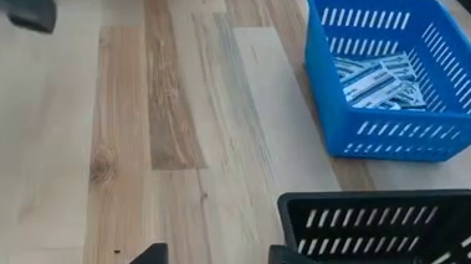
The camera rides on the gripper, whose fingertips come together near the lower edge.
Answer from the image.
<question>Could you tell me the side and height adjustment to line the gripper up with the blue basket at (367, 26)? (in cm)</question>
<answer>right 15.1 and up 6.6</answer>
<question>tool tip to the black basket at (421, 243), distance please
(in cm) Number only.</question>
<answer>18.3</answer>
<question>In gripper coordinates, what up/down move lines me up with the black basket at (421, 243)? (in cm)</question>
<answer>down 5.7</answer>
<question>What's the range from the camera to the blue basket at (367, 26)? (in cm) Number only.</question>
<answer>34.8</answer>
